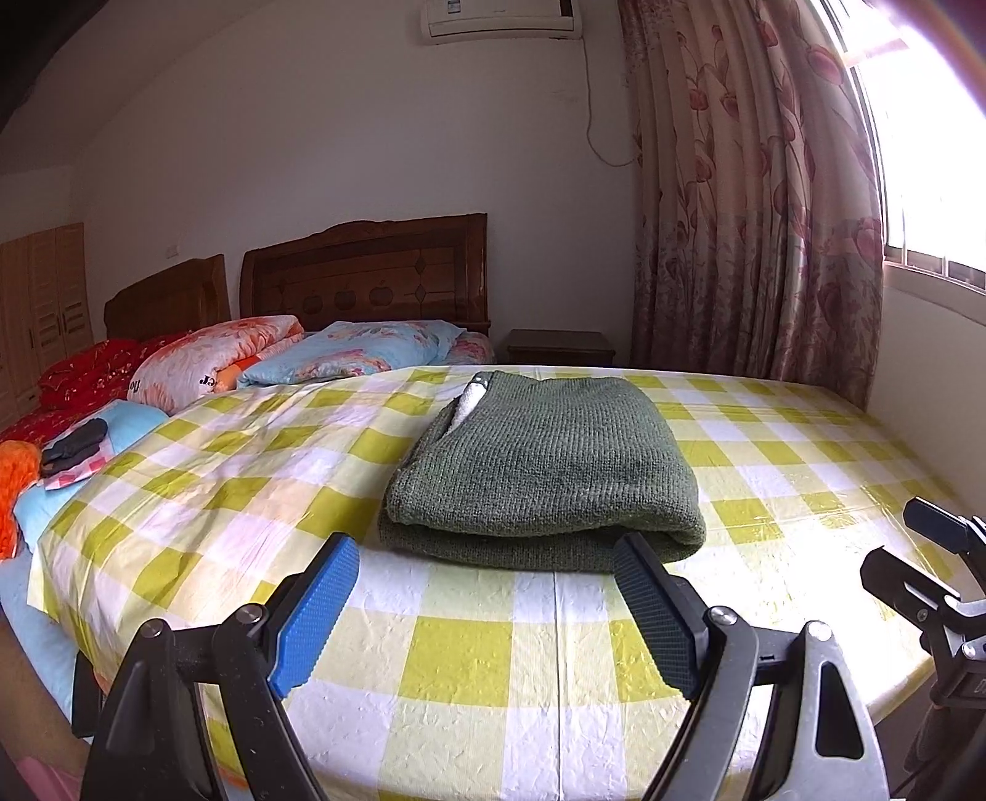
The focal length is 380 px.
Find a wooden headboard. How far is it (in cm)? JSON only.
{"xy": [364, 284], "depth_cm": 178.9}
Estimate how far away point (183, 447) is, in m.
0.372
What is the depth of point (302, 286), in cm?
182.0
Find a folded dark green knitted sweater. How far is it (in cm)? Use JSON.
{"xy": [543, 469], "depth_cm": 23.6}
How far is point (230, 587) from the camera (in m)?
0.197
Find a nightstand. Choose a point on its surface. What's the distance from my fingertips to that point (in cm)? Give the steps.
Where the fingertips would meet: pixel (484, 528), depth ≈ 13.1 cm
Nightstand: pixel (561, 345), depth ≈ 162.3 cm
Ahead = object depth - fingertip depth = 162.3 - 13.1 = 149.2 cm
Right of the fingertips ≈ 33.7 cm
Down from the fingertips ≈ -40.6 cm
Distance = sqrt(ahead^2 + right^2 + down^2) = sqrt(149.2^2 + 33.7^2 + (-40.6)^2) = 158.3 cm
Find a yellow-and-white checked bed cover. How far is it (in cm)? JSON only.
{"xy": [469, 666], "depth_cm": 17.2}
